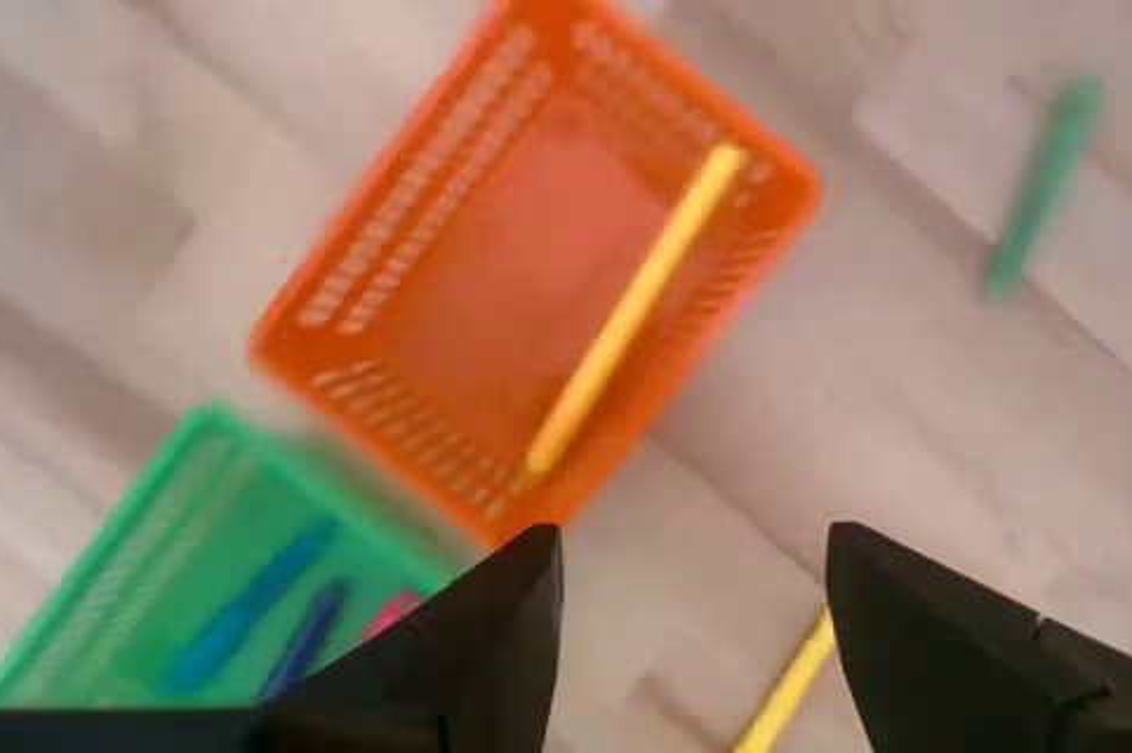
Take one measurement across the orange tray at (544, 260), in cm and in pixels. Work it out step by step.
Real span ≈ 15.5 cm
Edges: (379, 463), (689, 66)
Span in pixels = √((689 − 379)² + (463 − 66)²) = 504 px
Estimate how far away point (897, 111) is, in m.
0.28
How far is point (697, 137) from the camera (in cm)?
25.5
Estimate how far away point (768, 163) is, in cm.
23.5
